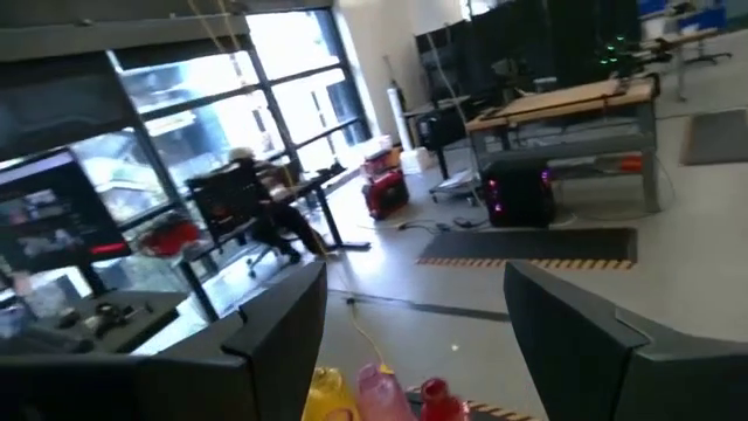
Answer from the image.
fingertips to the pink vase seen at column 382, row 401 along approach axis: 235 mm
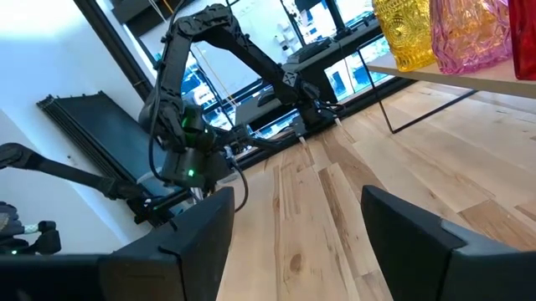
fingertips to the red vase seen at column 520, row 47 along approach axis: 90 mm
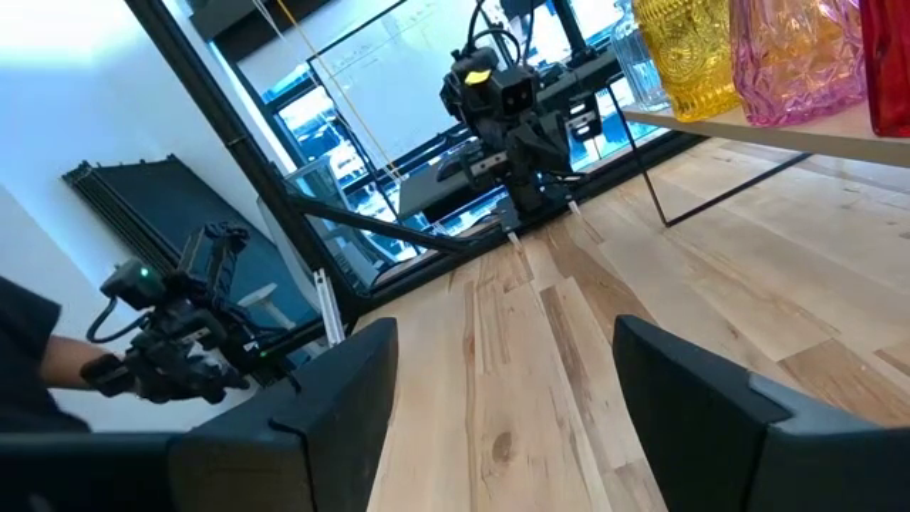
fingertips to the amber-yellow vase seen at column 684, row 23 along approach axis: 251 mm
